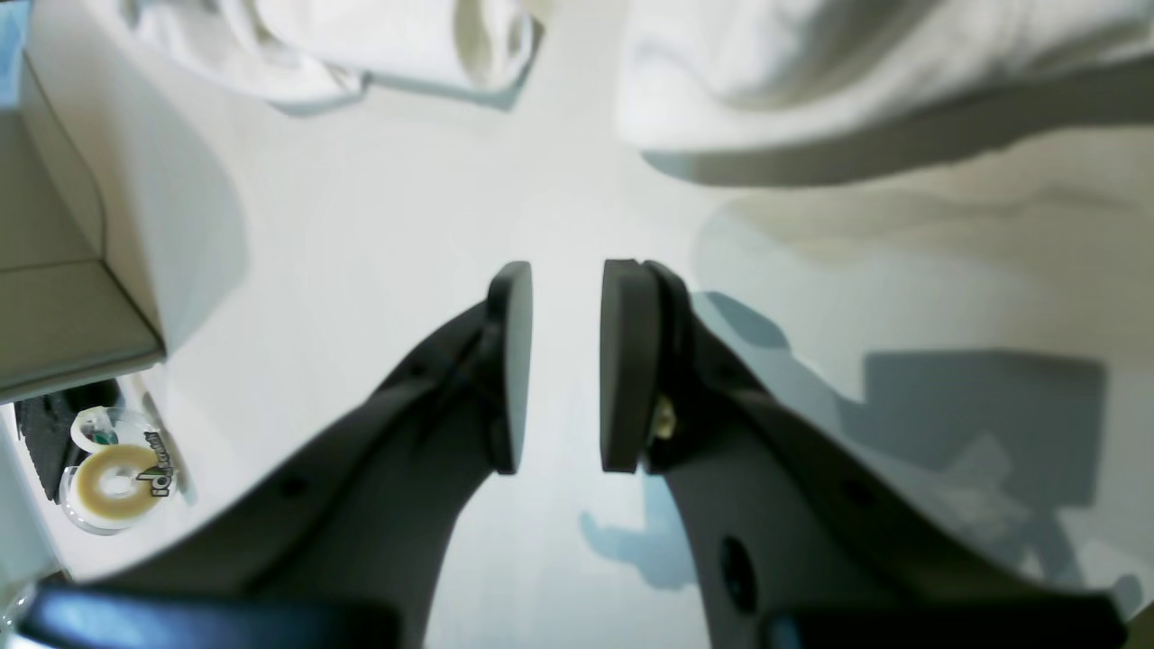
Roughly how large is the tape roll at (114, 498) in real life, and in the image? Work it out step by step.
Physical size ≈ 5.9 cm
Edge pixels: (111, 446), (116, 527)
Size in the image = √((116 - 111)² + (527 - 446)²) = 81 px
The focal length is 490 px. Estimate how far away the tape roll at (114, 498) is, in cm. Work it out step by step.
Depth = focal length × physical size / size in the image = 490 × 5.9 / 81 = 35.7 cm
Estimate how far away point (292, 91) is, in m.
0.21
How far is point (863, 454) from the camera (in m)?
0.13
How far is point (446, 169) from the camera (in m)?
0.19
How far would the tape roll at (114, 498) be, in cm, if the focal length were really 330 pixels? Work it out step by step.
Depth = focal length × physical size / size in the image = 330 × 5.9 / 81 = 24.0 cm
